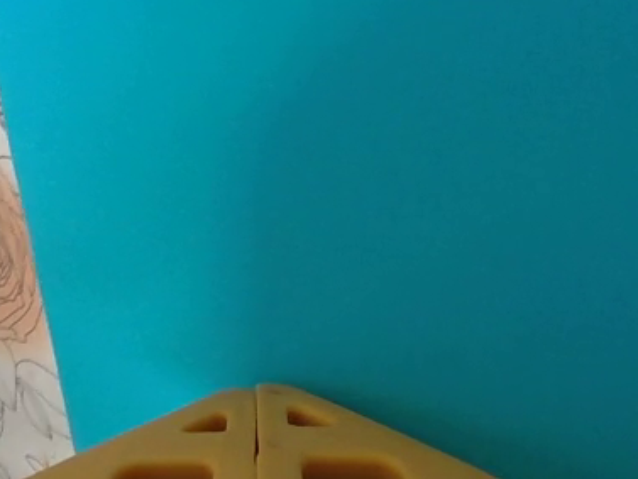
Query: Between the spot at (608,107) and the spot at (127,190), which is further from where the shot was taken?
A: the spot at (608,107) B: the spot at (127,190)
Result: B
Query: Between the spot at (276,478) and the spot at (82,107), which is further from where the shot was taken?
A: the spot at (82,107) B: the spot at (276,478)
Result: A
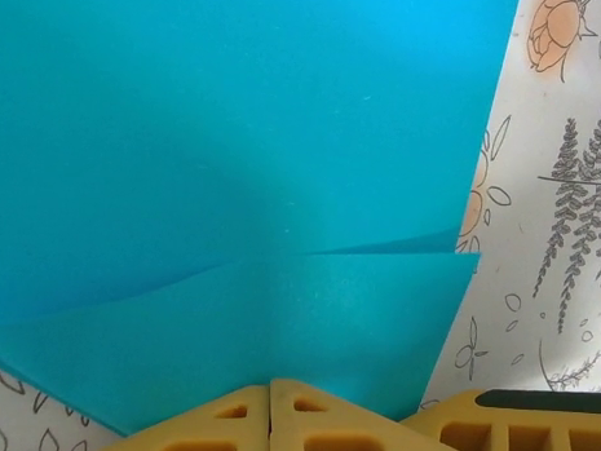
Query: Between the spot at (533,188) and the spot at (392,337), which is further from where the shot was taken?
A: the spot at (533,188) B: the spot at (392,337)
Result: A
Query: Between the spot at (579,287) and the spot at (230,163), which is further from where the shot was taken?
A: the spot at (579,287) B: the spot at (230,163)
Result: A
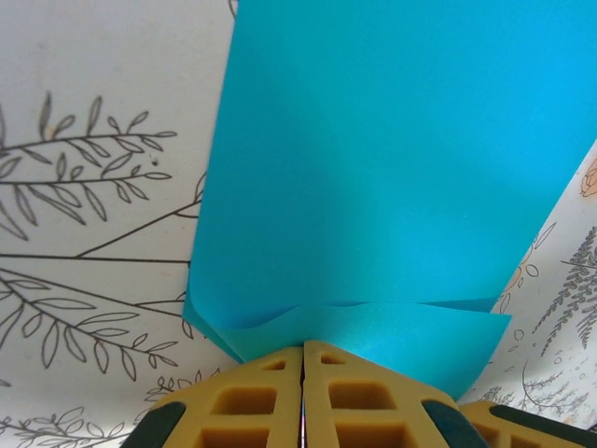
Query: Between the spot at (435,333) and the spot at (254,157), which is further from where the shot was taken?
A: the spot at (435,333) B: the spot at (254,157)
Result: A
